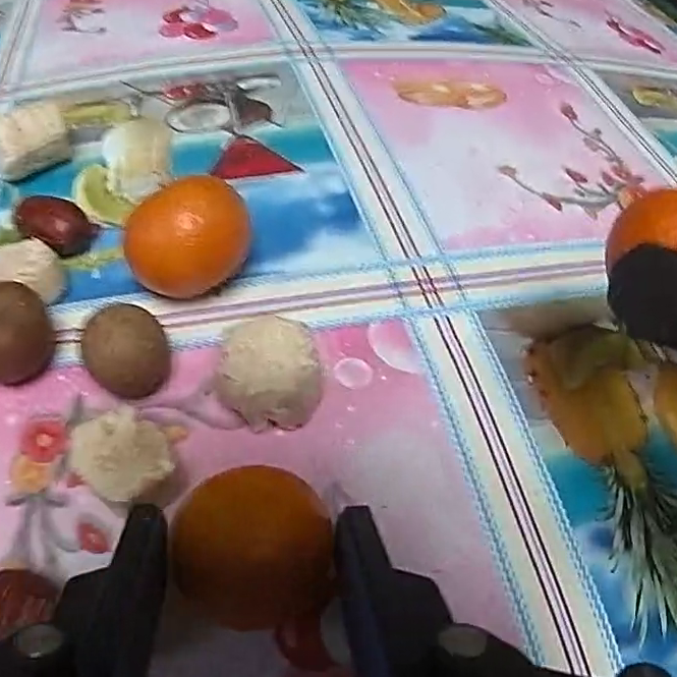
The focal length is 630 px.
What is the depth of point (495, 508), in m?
0.139
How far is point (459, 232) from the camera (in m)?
0.197
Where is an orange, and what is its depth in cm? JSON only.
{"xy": [248, 532], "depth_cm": 11.3}
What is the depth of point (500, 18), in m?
0.316
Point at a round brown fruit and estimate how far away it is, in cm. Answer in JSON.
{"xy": [124, 344], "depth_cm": 14.7}
